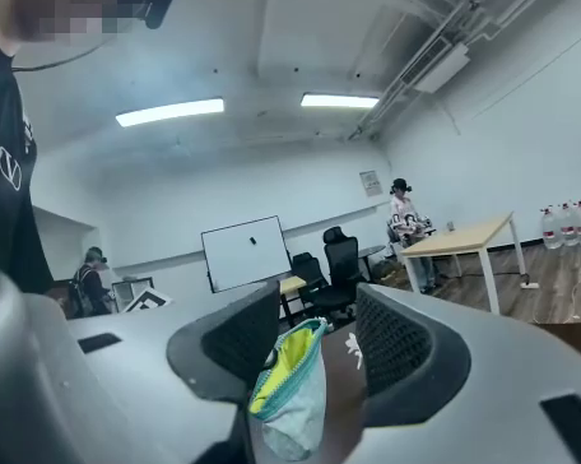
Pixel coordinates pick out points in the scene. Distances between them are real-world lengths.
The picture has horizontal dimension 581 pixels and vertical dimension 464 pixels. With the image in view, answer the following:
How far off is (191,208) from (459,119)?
4.801 meters

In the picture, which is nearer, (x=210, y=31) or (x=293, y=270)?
(x=210, y=31)

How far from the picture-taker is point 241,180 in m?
3.380

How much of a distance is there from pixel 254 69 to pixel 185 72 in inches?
36.04

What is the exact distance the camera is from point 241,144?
337.8cm

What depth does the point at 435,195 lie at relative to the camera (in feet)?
10.089

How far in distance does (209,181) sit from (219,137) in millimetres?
823

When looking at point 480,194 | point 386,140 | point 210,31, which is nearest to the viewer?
point 210,31

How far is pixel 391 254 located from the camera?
3.682 meters

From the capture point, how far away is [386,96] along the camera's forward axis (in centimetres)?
263.1

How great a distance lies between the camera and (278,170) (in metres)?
3.520

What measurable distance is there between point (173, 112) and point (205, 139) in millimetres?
1385

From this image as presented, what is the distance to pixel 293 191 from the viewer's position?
353.6cm

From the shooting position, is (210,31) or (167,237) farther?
(167,237)

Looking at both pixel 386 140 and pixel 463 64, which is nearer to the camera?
pixel 463 64

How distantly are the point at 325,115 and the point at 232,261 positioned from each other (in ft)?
10.415

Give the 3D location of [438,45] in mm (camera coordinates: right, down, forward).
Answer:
(1891, -2353, 1290)

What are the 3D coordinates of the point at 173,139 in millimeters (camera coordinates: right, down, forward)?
(-2118, -1527, 2938)

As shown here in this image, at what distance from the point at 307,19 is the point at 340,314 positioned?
12.719 ft

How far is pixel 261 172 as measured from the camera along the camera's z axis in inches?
136.16

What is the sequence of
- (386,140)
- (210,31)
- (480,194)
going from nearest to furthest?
(210,31) < (480,194) < (386,140)

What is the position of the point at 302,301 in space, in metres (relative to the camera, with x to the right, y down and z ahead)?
(0.176, 1.111, 3.072)

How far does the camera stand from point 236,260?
302.0 cm
